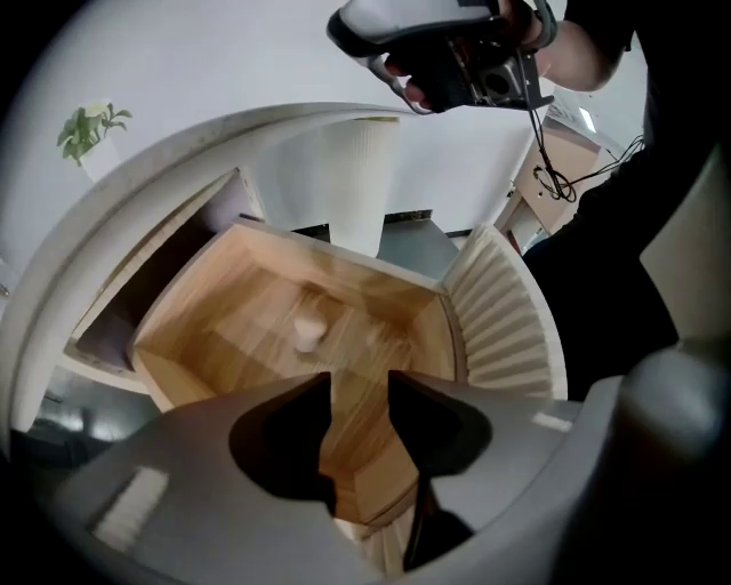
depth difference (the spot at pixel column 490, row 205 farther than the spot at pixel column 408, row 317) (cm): 115.1
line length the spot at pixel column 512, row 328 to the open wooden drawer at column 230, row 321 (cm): 31.9
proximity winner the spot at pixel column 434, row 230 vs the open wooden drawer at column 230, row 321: open wooden drawer at column 230, row 321
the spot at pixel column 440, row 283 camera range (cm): 16.8
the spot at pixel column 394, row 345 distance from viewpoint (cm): 22.9
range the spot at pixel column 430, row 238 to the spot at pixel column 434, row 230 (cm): 13.2
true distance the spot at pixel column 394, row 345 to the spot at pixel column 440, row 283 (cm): 10.9
